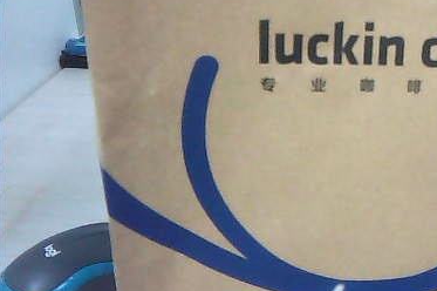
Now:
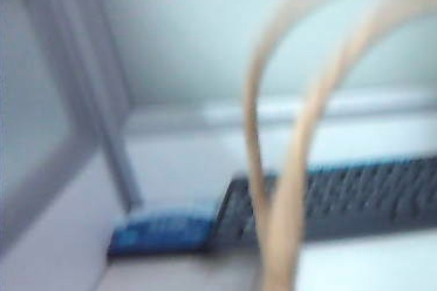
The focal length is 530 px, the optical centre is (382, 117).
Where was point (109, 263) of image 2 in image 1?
[61, 68]
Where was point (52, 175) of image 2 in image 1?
out of view
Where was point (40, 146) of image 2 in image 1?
out of view
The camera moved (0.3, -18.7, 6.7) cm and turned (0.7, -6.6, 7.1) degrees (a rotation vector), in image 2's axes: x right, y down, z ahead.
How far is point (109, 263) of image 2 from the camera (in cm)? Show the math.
Same point in image 1: (61, 68)
Lens distortion: small
Without the rotation = (61, 68) rotated by (-0.7, 6.6, -7.1) degrees = (136, 111)
Shift in y = 111 − 263 = -152 px
Pixels from centre = 111 − 117 = -6 px
Depth = (focal length × move down − pixels from centre × move ahead) / shift = (530 × (-18.7) − (-6) × 6.7) / (-152) = (-9911 − (-40.2)) / (-152) = -9870.8 / (-152) = 64.9 cm
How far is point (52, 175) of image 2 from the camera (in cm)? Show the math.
Same point in image 1: out of view, so can't triangulate
Estimated depth ≈ 55.8 cm
